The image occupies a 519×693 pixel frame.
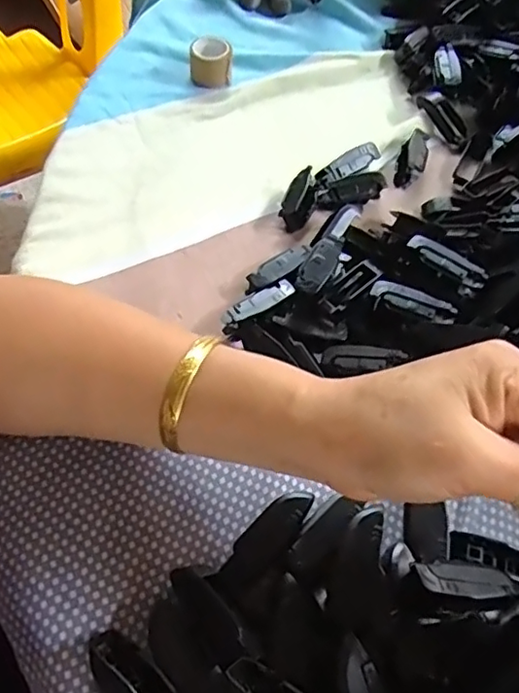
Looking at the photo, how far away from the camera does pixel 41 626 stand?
26.8cm

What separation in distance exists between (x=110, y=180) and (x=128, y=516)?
239 millimetres

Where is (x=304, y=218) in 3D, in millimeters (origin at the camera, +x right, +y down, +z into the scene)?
(30, -86, 393)

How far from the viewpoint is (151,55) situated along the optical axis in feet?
1.593

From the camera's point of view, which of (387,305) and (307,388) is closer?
(307,388)

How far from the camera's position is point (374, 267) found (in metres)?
0.356

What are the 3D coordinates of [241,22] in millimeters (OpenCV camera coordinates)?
(-16, -297, 528)

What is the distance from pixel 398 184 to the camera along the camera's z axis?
0.434m

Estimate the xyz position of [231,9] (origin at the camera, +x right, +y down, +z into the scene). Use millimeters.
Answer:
(-26, -315, 538)

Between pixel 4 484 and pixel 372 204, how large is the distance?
0.298 meters

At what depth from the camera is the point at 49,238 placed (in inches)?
15.13

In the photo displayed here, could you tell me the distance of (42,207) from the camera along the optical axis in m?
0.389

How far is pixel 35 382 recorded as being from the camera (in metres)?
0.265

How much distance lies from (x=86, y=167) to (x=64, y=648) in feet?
1.010

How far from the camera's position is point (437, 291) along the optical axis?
1.140ft

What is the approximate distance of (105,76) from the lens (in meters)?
0.472

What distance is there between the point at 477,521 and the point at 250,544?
120 mm

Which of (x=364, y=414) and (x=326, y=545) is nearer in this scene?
(x=364, y=414)

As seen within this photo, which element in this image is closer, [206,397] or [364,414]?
[364,414]

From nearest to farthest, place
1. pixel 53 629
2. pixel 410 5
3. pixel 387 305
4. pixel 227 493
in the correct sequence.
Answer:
1. pixel 53 629
2. pixel 227 493
3. pixel 387 305
4. pixel 410 5

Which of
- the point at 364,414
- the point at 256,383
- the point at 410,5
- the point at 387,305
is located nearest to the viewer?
the point at 364,414

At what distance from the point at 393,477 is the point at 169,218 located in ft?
0.856

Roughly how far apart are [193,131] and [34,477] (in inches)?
11.20
